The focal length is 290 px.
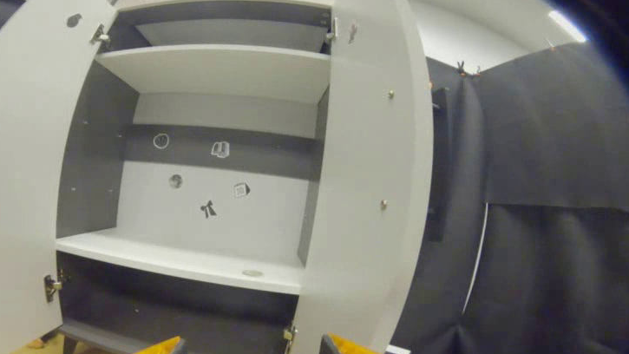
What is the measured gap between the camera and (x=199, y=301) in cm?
66.4

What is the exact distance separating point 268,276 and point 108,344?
35.7 centimetres

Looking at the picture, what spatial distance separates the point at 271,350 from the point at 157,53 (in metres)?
0.741

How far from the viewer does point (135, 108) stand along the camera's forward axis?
648 millimetres

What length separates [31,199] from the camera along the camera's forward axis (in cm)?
28.4

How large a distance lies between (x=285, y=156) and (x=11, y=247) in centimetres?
66.3

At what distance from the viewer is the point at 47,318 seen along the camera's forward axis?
0.931 ft

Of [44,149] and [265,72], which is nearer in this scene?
[44,149]

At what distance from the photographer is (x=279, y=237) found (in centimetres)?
70.9

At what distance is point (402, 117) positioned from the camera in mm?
197

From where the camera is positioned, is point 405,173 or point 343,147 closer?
point 405,173

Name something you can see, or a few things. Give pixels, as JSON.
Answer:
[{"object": "shelf", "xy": [192, 258]}]

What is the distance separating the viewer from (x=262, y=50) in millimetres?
470

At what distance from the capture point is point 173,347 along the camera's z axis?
0.103 m

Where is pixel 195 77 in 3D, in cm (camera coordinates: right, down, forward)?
(-25.9, -28.3, 58.6)

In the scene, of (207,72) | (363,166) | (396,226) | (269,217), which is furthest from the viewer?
(269,217)

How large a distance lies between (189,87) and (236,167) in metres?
0.276

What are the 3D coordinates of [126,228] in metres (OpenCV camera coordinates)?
(-0.521, 0.146, 0.635)
